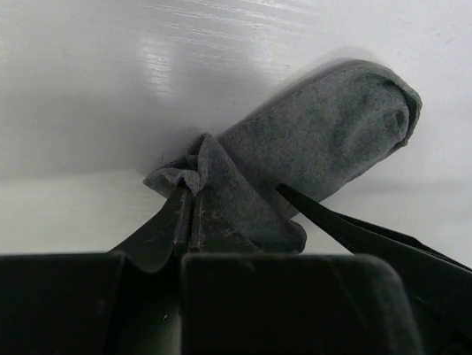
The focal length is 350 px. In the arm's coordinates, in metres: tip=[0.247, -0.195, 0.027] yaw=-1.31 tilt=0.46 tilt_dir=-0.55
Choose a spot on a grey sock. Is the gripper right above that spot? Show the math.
Grey sock: pixel (311, 142)
Where the gripper would land: (187, 173)
Gap right in the picture ≈ 0.066 m
Gap up in the picture ≈ 0.002 m
Picture right, in the arm's axes = (cos(yaw), sin(yaw)) = (cos(-1.31), sin(-1.31)) = (0.258, -0.966)
Picture up, in the arm's axes = (-sin(yaw), cos(yaw)) = (0.966, 0.258)
Move = gap right × picture right + gap up × picture up = 0.066 × (0.258, -0.966) + 0.002 × (0.966, 0.258) = (0.019, -0.063) m
New position = tip + move = (0.247, -0.195) + (0.019, -0.063) = (0.266, -0.258) m
Distance to move = √(0.019² + (-0.063)²) = 0.066 m
Lined up (within 0.02 m)? 0.066 ≥ 0.02, so no
